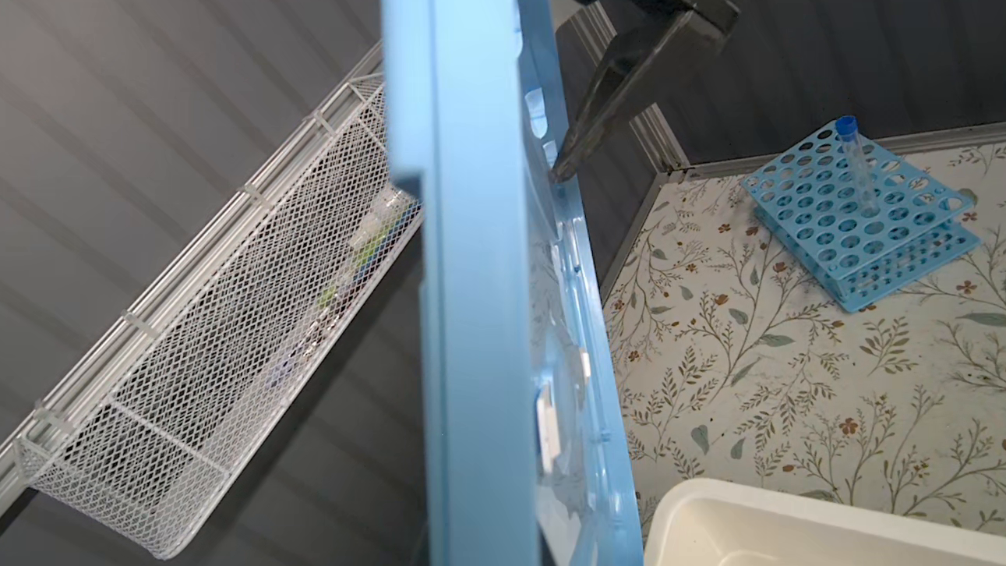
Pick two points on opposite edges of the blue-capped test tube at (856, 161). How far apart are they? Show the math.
Actual span ≈ 10.4 cm
Opposite edges: (843, 116), (872, 215)
Span in pixels = √((872 − 843)² + (215 − 116)²) = 103 px
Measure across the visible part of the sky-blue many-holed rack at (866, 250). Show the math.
Actual span ≈ 19.9 cm
Opposite edges: (815, 132), (912, 280)
Span in pixels = √((912 − 815)² + (280 − 132)²) = 177 px
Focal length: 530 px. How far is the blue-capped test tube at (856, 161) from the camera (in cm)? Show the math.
Distance from the camera = focal length × actual span / span in pixels = 530 × 10.4 / 103 = 53.5 cm
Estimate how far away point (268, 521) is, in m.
0.530
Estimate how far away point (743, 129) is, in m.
0.819
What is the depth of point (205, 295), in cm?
42.4
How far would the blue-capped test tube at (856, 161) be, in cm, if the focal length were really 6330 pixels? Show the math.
Distance from the camera = focal length × actual span / span in pixels = 6330 × 10.4 / 103 = 639.1 cm
